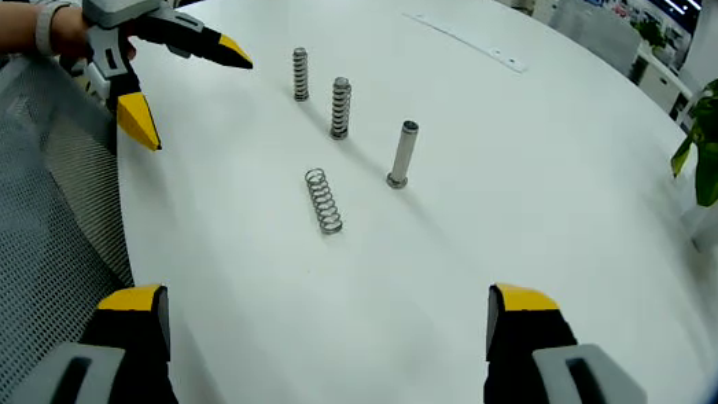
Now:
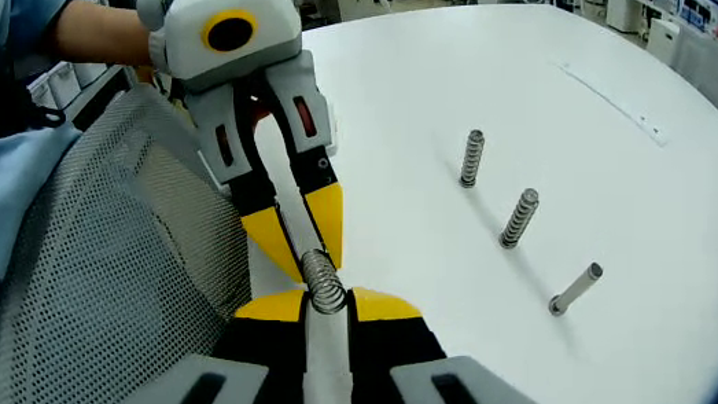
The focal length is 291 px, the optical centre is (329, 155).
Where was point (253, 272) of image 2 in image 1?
[121, 192]
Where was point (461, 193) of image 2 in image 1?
[297, 109]
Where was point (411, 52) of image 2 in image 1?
[269, 16]
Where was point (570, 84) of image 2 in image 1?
[421, 31]
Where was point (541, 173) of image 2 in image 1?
[376, 92]
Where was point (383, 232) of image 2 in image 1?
[226, 144]
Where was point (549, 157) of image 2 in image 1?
[387, 80]
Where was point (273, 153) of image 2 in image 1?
hidden
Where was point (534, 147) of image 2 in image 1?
[372, 74]
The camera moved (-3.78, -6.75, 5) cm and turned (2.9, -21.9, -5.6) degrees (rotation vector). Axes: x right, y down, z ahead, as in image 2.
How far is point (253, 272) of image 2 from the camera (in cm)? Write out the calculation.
Match in image 1: (121, 192)
Lens distortion: too large to triangulate
Depth ~ 22.9 cm
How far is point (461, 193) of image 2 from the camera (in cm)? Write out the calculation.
Match in image 1: (297, 109)
Lens distortion: too large to triangulate
Depth ~ 25.6 cm
